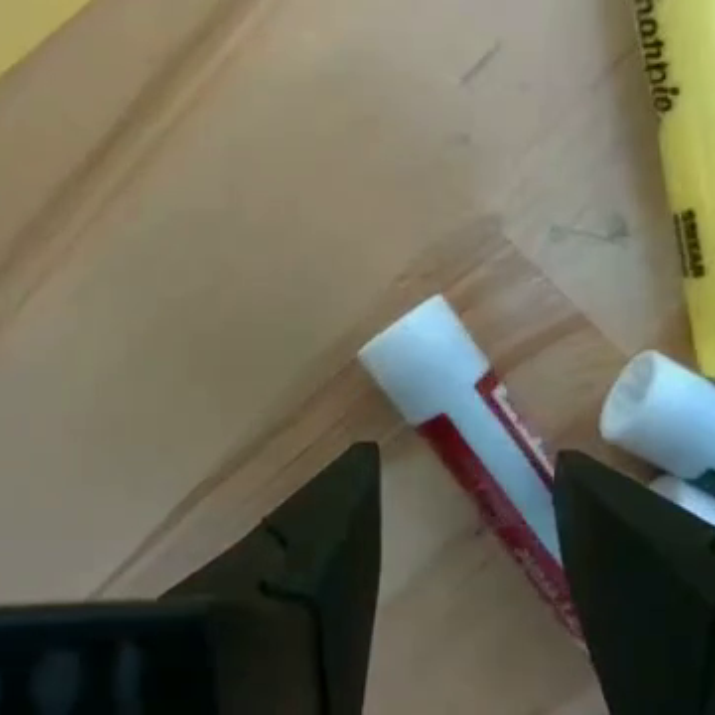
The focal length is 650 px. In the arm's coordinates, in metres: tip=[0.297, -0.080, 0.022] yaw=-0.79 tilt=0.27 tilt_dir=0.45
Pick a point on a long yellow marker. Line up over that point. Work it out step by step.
Long yellow marker: pixel (696, 30)
Where the gripper would land: (473, 472)
Gap right in the image ~ 0.034 m
Gap up in the image ~ 0.072 m
Image right, in the arm's axes = (cos(yaw), sin(yaw)) = (cos(-0.79), sin(-0.79)) = (0.704, -0.710)
Image up, in the arm's axes = (-sin(yaw), cos(yaw)) = (0.710, 0.704)
Move = gap right * image right + gap up * image up = 0.034 * (0.704, -0.710) + 0.072 * (0.710, 0.704) = (0.075, 0.027) m
Target = tip + move = (0.297, -0.080) + (0.075, 0.027) = (0.372, -0.053) m
Length of the move = sqrt(0.075**2 + 0.027**2) = 0.080 m
Lined up already (within 0.02 m)? 0.080 >= 0.02, so no
